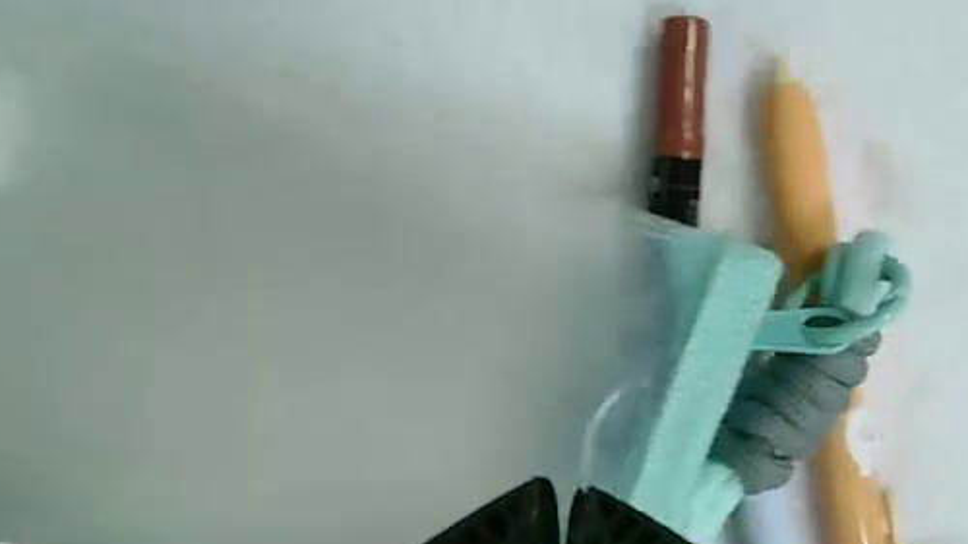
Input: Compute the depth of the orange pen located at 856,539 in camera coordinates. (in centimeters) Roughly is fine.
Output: 18 centimeters from the camera.
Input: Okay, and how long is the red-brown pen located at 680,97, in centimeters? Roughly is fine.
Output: Roughly 4 centimeters at its longest.
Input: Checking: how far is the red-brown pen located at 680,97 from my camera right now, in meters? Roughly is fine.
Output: Roughly 0.17 meters.
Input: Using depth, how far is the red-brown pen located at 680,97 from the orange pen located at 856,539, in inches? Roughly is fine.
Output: That's roughly 4 inches.
